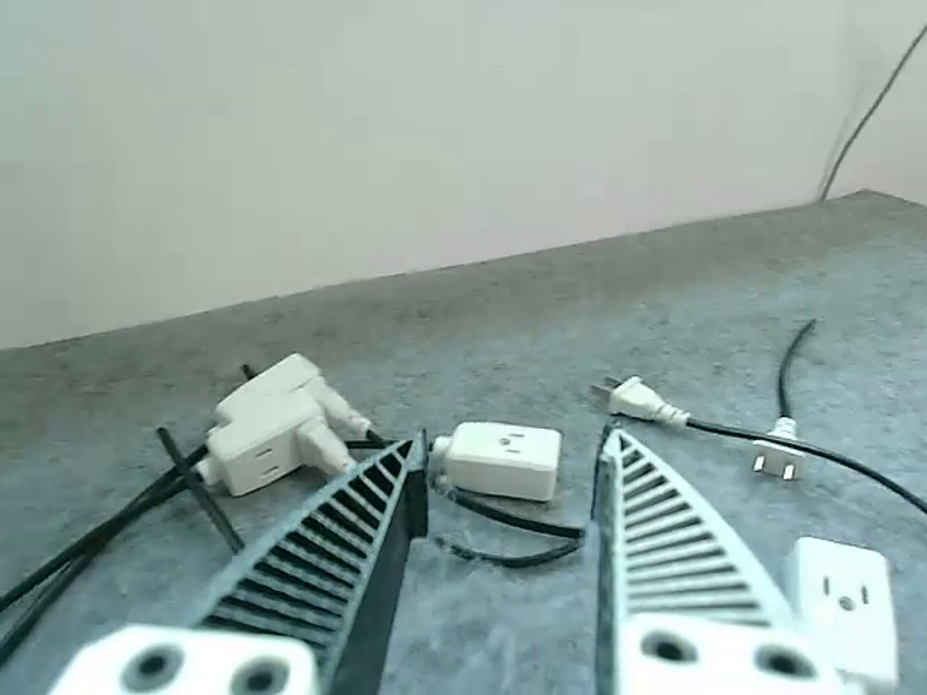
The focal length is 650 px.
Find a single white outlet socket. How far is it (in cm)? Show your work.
Position in the image: (501, 455)
Edges: (491, 495), (500, 423)
Apparent span = √((500 - 491)² + (495 - 423)²) = 73 px
True span ≈ 3.5 cm
Depth = focal length · true span / apparent span = 650 · 3.5 / 73 = 31.2 cm
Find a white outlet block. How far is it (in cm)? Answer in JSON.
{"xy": [274, 426], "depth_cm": 30.6}
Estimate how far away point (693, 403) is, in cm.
35.3
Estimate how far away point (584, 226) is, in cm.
57.3
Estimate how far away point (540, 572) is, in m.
0.261
